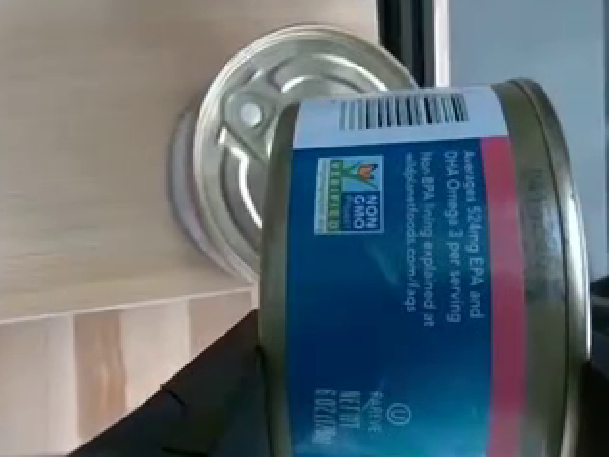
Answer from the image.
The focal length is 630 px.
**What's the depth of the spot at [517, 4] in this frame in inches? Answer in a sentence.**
The picture puts the spot at [517, 4] at a depth of 57.7 in.

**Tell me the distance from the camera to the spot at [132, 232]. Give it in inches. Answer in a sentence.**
From where the picture was taken, the spot at [132, 232] is about 8.4 in away.

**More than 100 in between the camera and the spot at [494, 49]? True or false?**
false

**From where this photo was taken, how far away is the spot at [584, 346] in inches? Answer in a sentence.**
Looking through the camera, the spot at [584, 346] is about 3.2 in away.

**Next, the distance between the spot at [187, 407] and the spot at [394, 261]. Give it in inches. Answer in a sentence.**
The 3D distance between the spot at [187, 407] and the spot at [394, 261] comes to 1.3 in.

